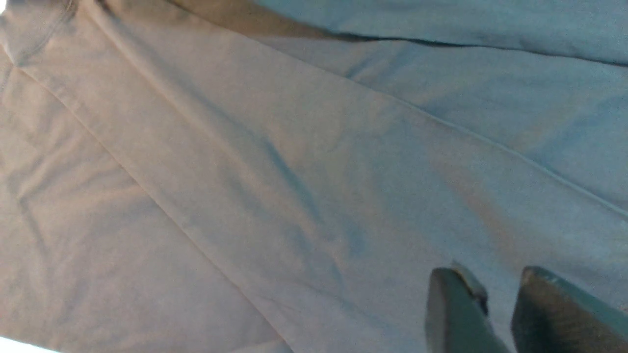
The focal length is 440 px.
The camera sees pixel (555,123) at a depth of three hundred five millimetres.
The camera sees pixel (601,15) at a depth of three hundred eighteen millimetres.
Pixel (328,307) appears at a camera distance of three hundred one millimetres.
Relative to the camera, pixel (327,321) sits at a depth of two hundred ninety-nine millimetres.
